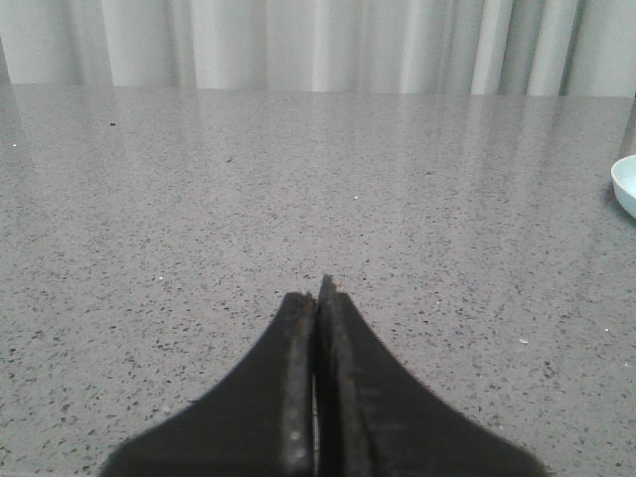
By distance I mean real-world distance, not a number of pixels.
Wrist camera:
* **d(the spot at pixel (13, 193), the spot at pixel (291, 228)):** 22 cm
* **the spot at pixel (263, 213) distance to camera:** 35 cm
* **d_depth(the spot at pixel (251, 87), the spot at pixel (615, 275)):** 47 cm
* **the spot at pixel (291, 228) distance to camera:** 33 cm
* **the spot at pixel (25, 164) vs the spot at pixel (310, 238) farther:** the spot at pixel (25, 164)
